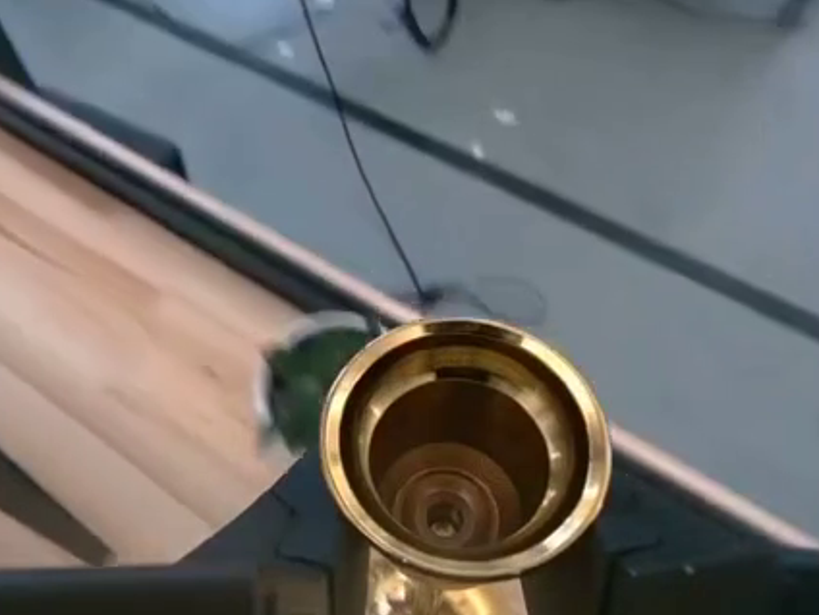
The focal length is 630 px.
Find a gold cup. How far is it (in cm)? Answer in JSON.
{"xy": [464, 426], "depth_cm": 9.3}
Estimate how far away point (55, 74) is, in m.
1.919
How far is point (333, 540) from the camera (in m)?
0.062
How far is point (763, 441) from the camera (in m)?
1.280
